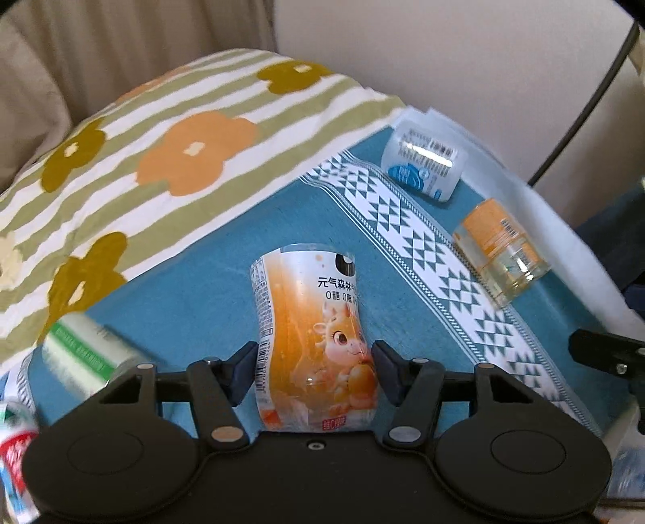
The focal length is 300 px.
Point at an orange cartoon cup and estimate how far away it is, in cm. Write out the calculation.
Position in the image: (310, 334)
Endpoints: (260, 340), (363, 336)
Span in pixels = sqrt((363 - 260)^2 + (340 - 336)^2) = 103 px
Actual span ≈ 4.6 cm
Distance = focal length * actual span / span in pixels = 300 * 4.6 / 103 = 13.4 cm
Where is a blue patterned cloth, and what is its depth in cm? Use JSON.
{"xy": [210, 290], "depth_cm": 24.5}
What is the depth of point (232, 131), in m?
0.616
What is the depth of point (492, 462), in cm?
4.6
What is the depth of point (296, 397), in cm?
11.4
